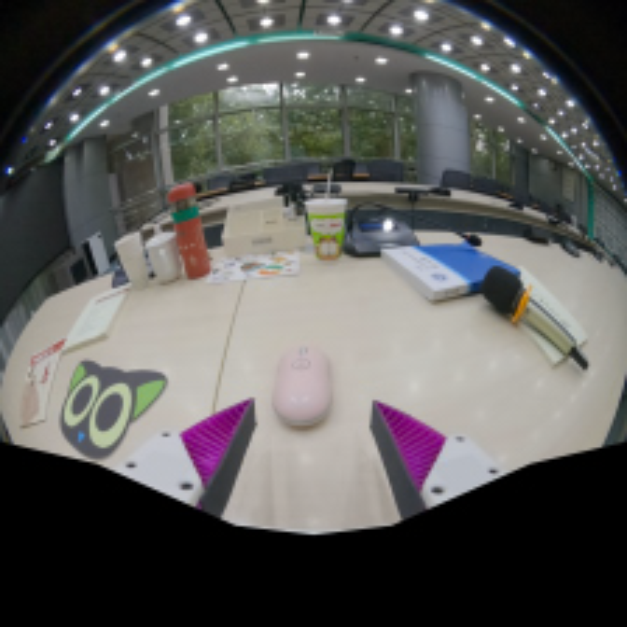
[request] Based on this photo, what's the distance between the spot at pixel 421,342 and the spot at pixel 230,130? Answer in cm. Roughly is fine. Just the number.
[reply] 528
[request] Based on this photo, what's the distance between the spot at pixel 272,499 and the spot at pixel 387,317? Answer in cm. Roughly is fine. Just the number.
[reply] 29
[request] Based on this photo, what's the distance between the spot at pixel 197,340 and the spot at pixel 480,474? Answer in cm. Roughly is fine. Just the number.
[reply] 37
[request] Camera distance of the spot at pixel 230,130? Answer in cm. Roughly is fine. Just the number.
[reply] 363
[request] Nearer to camera: the spot at pixel 480,474, or the spot at pixel 197,340?
[reply] spot at pixel 480,474
[request] The spot at pixel 250,160 or the spot at pixel 421,342: which one is farther away from the camera?
[reply] spot at pixel 250,160
